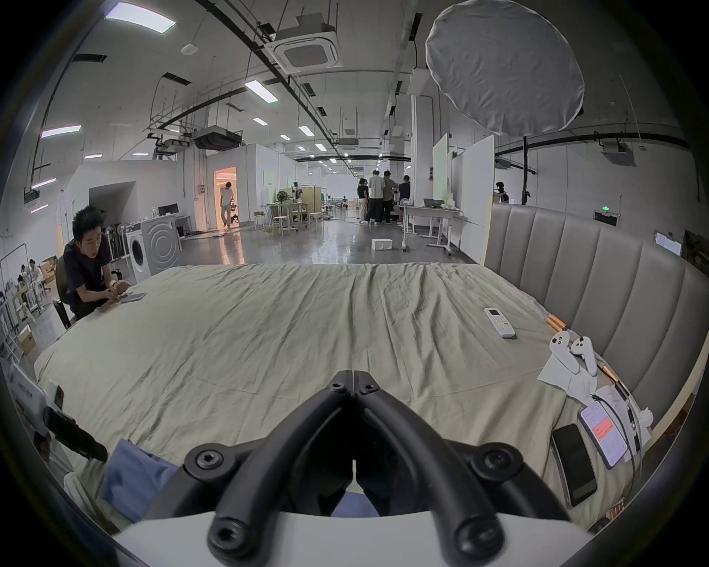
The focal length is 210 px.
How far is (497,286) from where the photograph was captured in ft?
2.428

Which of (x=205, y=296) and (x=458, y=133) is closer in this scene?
(x=205, y=296)

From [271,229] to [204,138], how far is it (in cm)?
395.7

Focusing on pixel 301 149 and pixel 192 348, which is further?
pixel 301 149

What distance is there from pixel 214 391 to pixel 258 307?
0.336m

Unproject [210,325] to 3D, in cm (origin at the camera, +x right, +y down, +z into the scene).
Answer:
(-41.2, 11.8, 50.0)

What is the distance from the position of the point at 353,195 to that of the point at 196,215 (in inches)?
224.14

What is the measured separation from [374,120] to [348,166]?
218.4 cm

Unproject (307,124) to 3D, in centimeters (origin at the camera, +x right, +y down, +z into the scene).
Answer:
(-167.9, -565.7, 591.4)

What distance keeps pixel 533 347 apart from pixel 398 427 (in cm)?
56.7

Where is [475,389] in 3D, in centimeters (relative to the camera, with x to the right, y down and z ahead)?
(22.6, 19.8, 31.8)

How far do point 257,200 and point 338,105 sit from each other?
14.724ft

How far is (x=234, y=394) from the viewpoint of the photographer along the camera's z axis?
12.00 inches

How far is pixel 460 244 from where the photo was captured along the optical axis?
323.4 centimetres

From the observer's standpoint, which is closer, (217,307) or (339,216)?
(217,307)

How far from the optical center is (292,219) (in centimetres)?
571.8

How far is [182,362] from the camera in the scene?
0.350 meters

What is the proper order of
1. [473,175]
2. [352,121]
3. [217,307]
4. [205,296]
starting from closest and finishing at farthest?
1. [217,307]
2. [205,296]
3. [473,175]
4. [352,121]

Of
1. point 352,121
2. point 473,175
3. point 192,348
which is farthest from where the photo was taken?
point 352,121

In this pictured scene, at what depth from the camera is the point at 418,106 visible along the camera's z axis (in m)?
4.399

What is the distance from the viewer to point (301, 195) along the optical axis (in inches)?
257.57

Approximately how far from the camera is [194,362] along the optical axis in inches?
14.13

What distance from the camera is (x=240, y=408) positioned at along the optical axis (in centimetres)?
27.9
